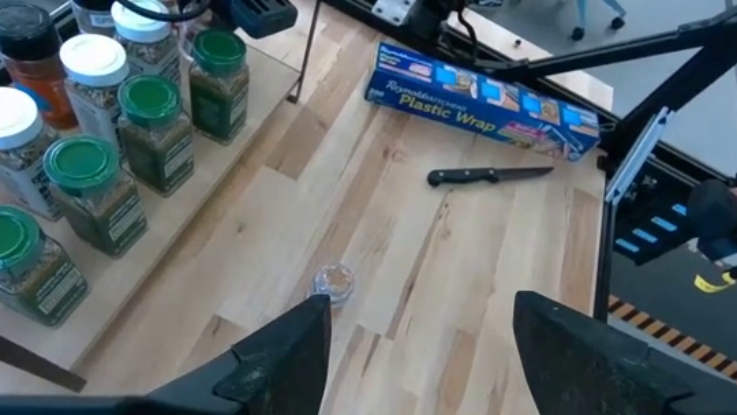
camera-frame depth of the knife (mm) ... 590
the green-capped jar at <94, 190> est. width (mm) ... 54
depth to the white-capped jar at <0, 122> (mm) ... 291
